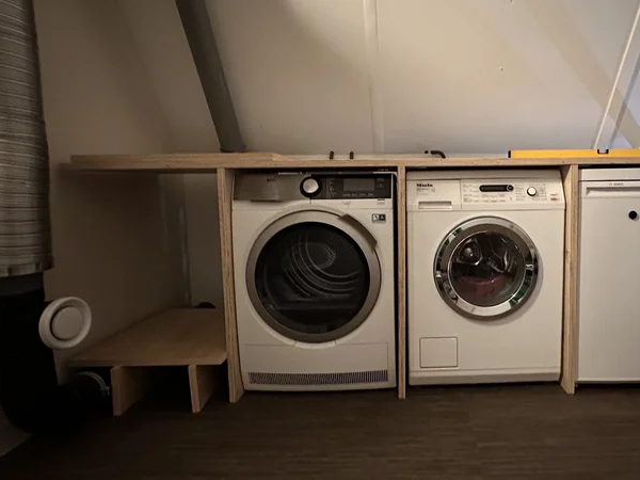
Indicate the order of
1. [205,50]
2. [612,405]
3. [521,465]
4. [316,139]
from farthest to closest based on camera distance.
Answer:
[316,139]
[205,50]
[612,405]
[521,465]

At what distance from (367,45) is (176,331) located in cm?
157

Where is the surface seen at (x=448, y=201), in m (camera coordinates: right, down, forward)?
(0.50, -0.15, 1.71)

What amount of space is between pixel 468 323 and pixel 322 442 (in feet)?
2.34

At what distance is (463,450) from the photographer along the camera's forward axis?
1373 millimetres

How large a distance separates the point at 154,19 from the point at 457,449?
2161mm

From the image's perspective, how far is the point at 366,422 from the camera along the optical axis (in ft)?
5.20

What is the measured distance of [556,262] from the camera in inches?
66.7

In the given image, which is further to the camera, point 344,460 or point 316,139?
point 316,139

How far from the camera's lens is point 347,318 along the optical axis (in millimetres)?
1788

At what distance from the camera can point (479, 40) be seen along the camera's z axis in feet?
6.61

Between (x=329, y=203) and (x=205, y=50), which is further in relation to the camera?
(x=205, y=50)

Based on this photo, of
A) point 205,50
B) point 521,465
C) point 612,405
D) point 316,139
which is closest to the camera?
point 521,465

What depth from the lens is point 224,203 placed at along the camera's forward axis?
1723mm

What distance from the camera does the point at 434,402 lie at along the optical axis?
1.70 m

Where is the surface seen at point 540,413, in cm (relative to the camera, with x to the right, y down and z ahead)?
(79, 63, 157)

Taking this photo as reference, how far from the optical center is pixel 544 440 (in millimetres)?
1400

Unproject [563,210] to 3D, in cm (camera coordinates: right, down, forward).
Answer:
(94, -11, 167)

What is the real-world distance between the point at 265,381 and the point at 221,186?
0.79 meters

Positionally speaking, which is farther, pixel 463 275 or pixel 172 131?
pixel 172 131

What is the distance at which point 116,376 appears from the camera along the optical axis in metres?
1.73

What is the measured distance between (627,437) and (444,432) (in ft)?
1.93

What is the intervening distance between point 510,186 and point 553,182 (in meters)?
0.17
